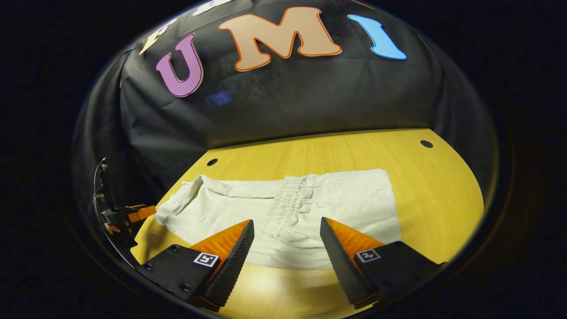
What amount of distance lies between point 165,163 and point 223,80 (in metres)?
0.560

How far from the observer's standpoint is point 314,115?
0.481 meters

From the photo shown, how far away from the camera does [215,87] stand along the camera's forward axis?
15.99 inches

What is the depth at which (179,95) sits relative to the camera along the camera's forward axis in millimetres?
408

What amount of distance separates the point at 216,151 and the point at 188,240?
52.4 centimetres

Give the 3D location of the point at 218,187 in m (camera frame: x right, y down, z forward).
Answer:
(-0.186, 0.079, 0.366)

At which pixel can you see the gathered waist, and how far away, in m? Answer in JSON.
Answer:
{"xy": [288, 204], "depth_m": 0.245}

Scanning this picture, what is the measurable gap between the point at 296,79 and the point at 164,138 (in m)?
0.657

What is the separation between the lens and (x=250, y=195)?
12.52 inches

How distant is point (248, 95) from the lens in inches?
17.13

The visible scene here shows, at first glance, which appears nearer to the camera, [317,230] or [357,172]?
[317,230]

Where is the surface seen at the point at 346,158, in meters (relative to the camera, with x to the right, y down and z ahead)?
(0.181, -0.014, 0.386)

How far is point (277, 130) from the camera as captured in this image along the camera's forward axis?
21.34 inches

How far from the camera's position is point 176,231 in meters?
0.251

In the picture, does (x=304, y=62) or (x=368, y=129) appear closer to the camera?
(x=304, y=62)

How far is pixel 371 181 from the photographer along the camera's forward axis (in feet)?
0.821

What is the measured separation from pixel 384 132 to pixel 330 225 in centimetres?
52.8

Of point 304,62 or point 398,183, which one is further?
point 304,62
